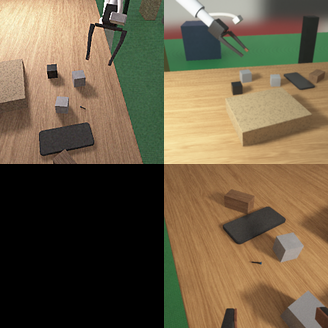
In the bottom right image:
With the gripper as reference, the cube at 287,247 sits to the right.
Projected onto the approach axis, the distance from the fingertips to the phone comes to 8.8in.
The fingertips would draw even with the cube at 287,247 after a forward move of 5.4in.
The arm's lateral step to align the jaws with the block at 303,316 is 1.9in right.
The approach depth from the fingertips to the bolt is about 5.9in.
